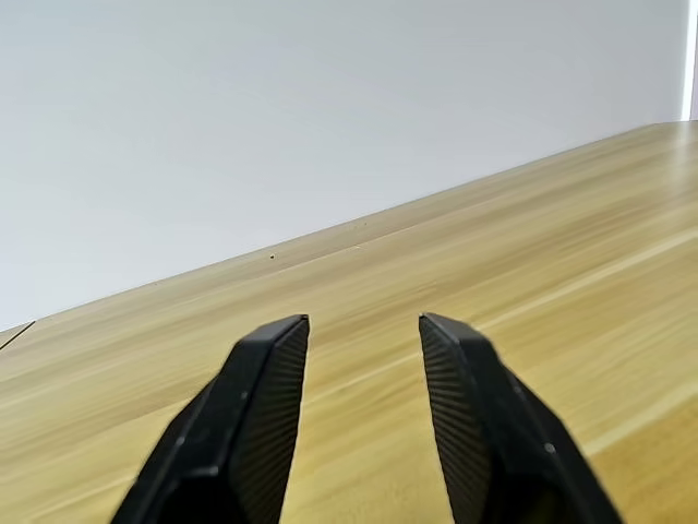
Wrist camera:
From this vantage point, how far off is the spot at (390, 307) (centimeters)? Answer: 31.1 centimeters
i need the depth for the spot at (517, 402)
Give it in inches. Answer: 2.4 inches
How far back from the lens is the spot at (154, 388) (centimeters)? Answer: 28.8 centimeters
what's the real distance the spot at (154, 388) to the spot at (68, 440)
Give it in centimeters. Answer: 6.6 centimeters
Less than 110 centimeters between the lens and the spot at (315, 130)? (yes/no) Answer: yes
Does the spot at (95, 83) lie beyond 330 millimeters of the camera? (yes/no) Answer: yes
